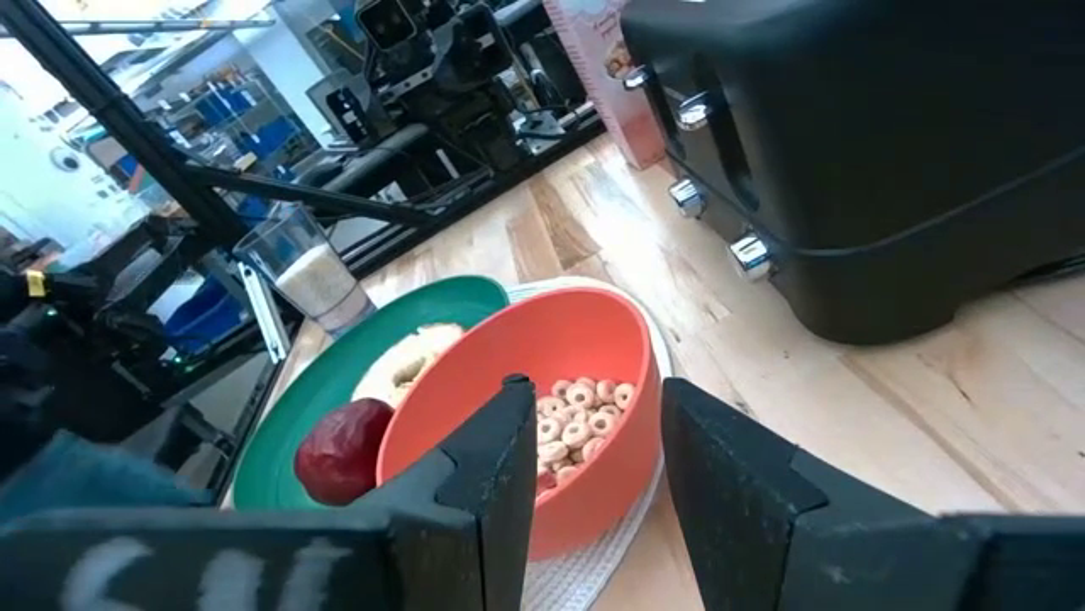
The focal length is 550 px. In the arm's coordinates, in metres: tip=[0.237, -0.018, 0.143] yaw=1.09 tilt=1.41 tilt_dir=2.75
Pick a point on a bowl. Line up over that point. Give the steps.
Bowl: pixel (560, 408)
Going straight down, the gripper lands: below the picture
Error right in the picture ≈ -0.064 m
Error up in the picture ≈ 0.144 m
Picture right, in the arm's axes = (cos(yaw), sin(yaw)) = (cos(1.09), sin(1.09)) = (0.462, 0.887)
Picture up, in the arm's axes = (-sin(yaw), cos(yaw)) = (-0.887, 0.462)
Move = error right * picture right + error up * picture up = -0.064 * (0.462, 0.887) + 0.144 * (-0.887, 0.462) = (-0.157, 0.010) m
Goal = tip + move = (0.237, -0.018) + (-0.157, 0.010) = (0.080, -0.008) m
Length of the move = sqrt((-0.157)^2 + 0.010^2) = 0.157 m
Lined up already (within 0.02 m)? 0.157 >= 0.02, so no
